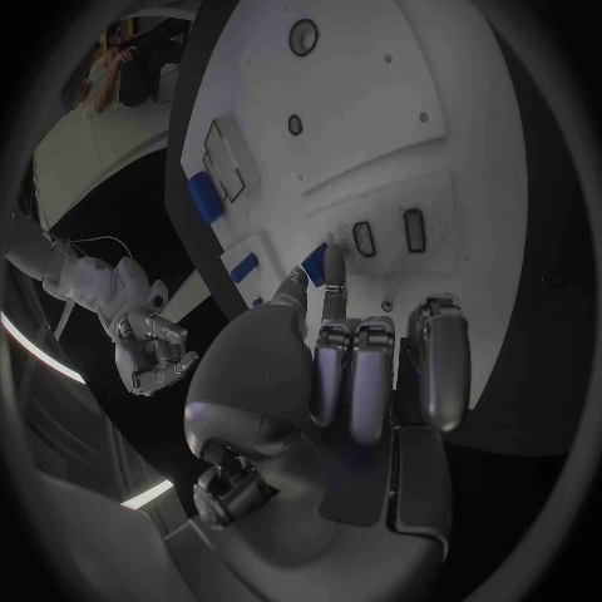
In camera coordinates, point column 215, row 190 has a depth of 20.4 centimeters.
In this photo, of point column 241, row 126 and point column 235, row 228, the more distant one is point column 235, row 228.
Seen from the camera, point column 350, row 153 lies at a depth of 9.1 centimeters.
A straight line from point column 350, row 153 to point column 187, row 225 would be 48.8 centimeters long.
